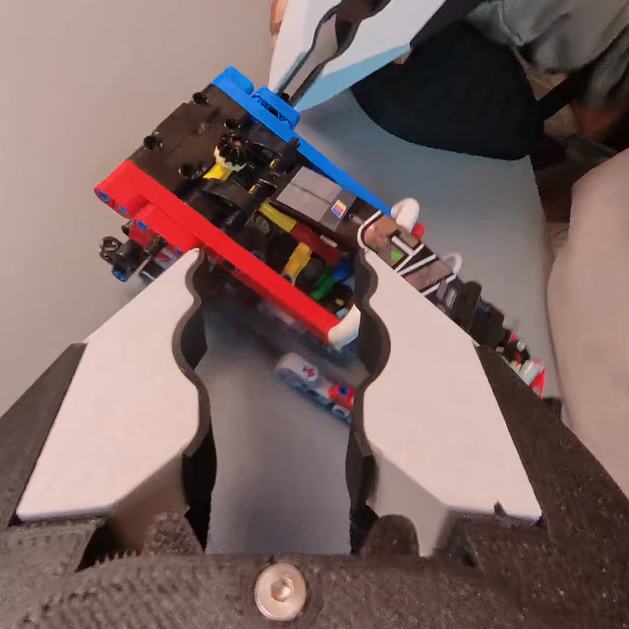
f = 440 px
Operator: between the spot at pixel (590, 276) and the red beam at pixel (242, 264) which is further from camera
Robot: the spot at pixel (590, 276)
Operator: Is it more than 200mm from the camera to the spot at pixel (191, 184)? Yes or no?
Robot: no
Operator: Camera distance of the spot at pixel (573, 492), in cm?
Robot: 6.9cm
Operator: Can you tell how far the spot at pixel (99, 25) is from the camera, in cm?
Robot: 21.1cm
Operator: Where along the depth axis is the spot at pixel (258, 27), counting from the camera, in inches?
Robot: 10.5in
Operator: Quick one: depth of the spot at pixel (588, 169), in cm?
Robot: 38.1cm
